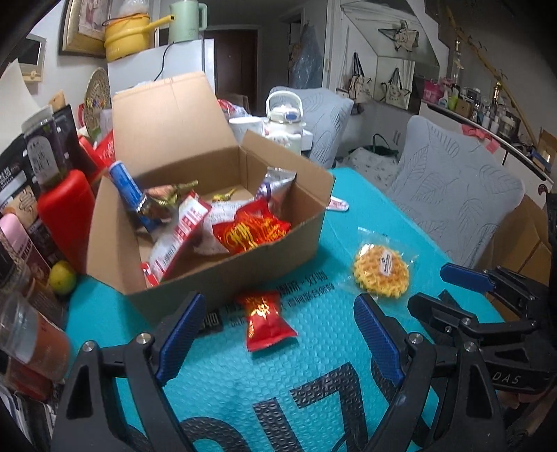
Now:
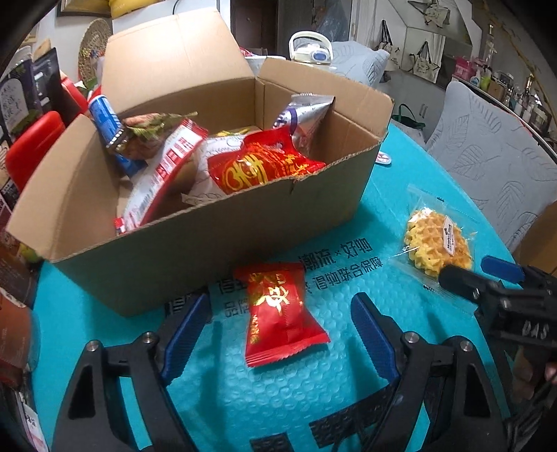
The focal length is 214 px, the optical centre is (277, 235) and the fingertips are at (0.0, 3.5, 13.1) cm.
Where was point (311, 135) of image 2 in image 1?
[281, 202]
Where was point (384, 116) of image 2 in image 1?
[328, 188]
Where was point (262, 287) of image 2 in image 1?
[254, 305]
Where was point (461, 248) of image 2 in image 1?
[398, 270]
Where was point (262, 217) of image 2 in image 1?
[251, 265]
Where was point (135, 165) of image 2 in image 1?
[153, 223]
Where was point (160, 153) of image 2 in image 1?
[176, 218]
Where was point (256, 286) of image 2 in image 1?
[250, 305]
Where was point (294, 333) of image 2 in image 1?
[274, 330]
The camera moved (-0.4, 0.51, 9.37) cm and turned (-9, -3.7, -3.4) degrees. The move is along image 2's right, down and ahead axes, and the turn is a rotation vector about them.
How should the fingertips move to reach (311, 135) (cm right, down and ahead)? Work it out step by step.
Match in image 1: (281, 202)
Lens distortion: too large to triangulate
Depth: about 18.7 cm
Right of the camera: about 3.2 cm
Down from the camera: about -9.5 cm
Offset = (right, down, depth) - fingertips = (3.2, -9.5, 18.7) - (0.0, 3.5, 13.1) = (3.2, -13.0, 5.6) cm
Would closing now pinch that exact spot? no
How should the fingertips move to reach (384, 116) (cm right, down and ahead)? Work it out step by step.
Match in image 1: (328, 188)
Lens distortion: too large to triangulate
Depth: about 13.1 cm
Right of the camera: about 8.2 cm
Down from the camera: about -9.2 cm
Offset = (right, down, depth) - fingertips = (8.2, -9.2, 13.1) - (0.0, 3.5, 13.1) = (8.2, -12.7, 0.0) cm
Would closing now pinch that exact spot? no
